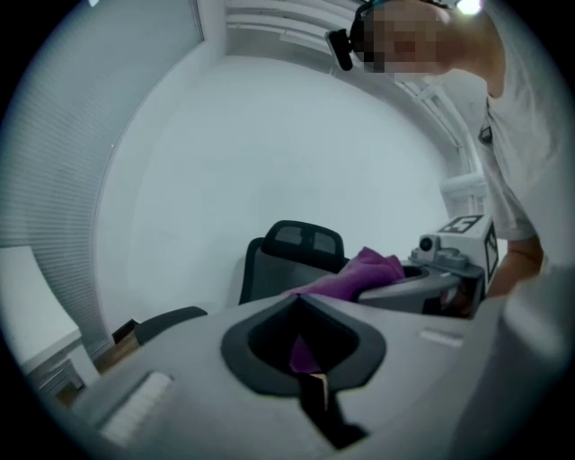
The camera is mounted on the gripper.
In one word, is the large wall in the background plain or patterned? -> Plain
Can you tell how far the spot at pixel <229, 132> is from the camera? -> 0.712 metres
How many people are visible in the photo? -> One person
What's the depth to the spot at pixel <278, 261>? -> 0.619 metres
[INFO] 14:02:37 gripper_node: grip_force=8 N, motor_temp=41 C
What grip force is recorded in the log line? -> The recorded grip force is 8 N.
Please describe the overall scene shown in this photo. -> The wide-angle photo shows a room with a white wall, a dark mesh-backed chair and a window covering on the left. A person in a white top, with a device worn on the head, leans in from the right beside a gripper device. A purple cloth lies near the centre, by the dark opening at the front of the camera's own gripper.
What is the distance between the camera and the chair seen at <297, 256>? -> 0.605 metres
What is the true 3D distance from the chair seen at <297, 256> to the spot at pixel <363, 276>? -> 0.509 metres
